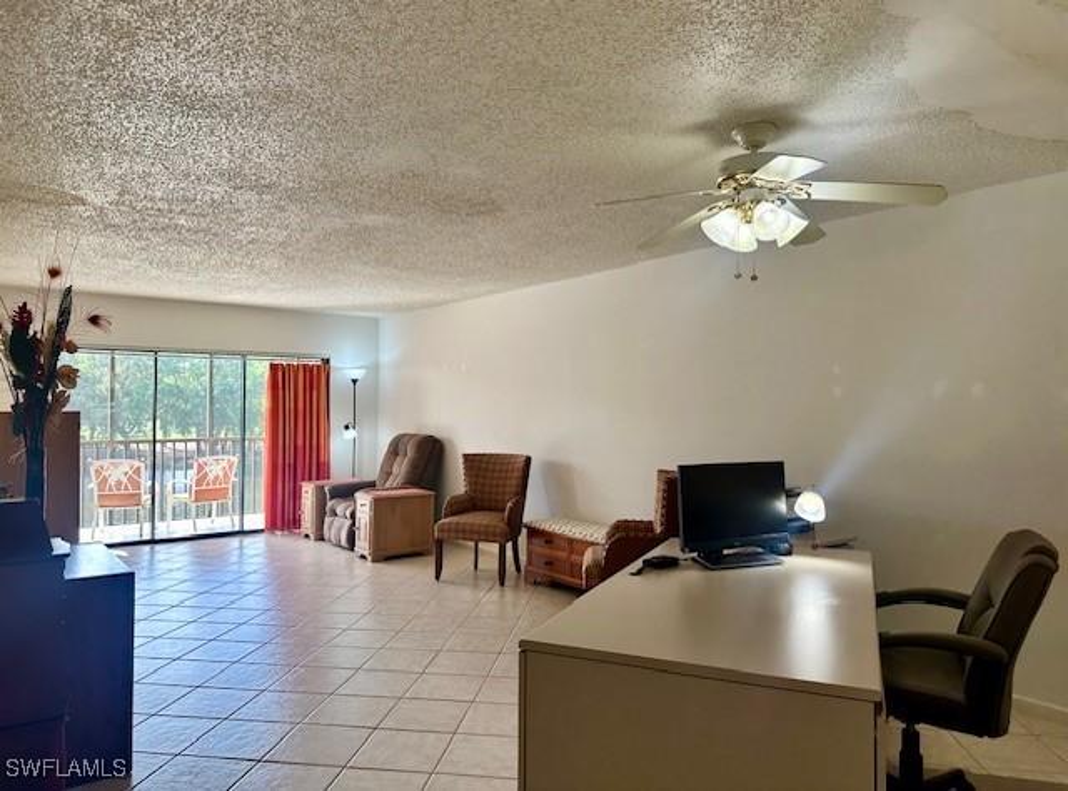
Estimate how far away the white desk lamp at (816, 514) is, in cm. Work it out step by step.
Edge pixels: (801, 490), (848, 548)
True size ≈ 35.9 cm
Size in the image = sqrt((848 - 801)^2 + (548 - 490)^2) = 75 px
Focal length ≈ 650 px
Depth = focal length * true size / size in the image = 650 * 35.9 / 75 = 311.1 cm
